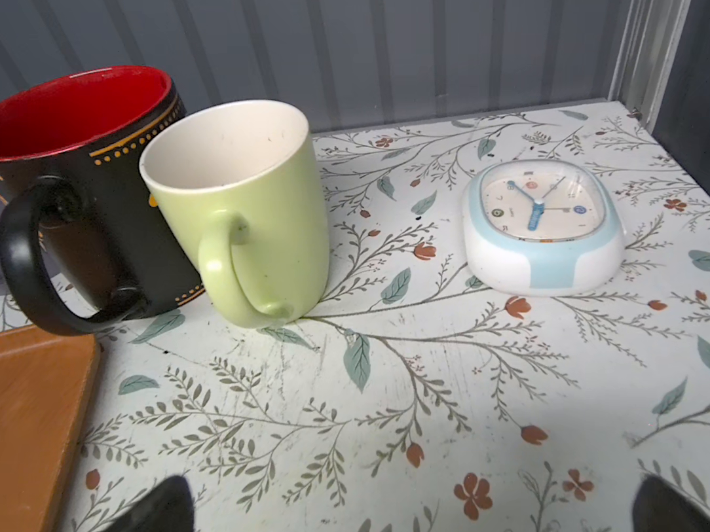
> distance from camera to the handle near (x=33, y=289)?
7.5 inches
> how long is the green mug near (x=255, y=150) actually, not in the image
4.8 inches
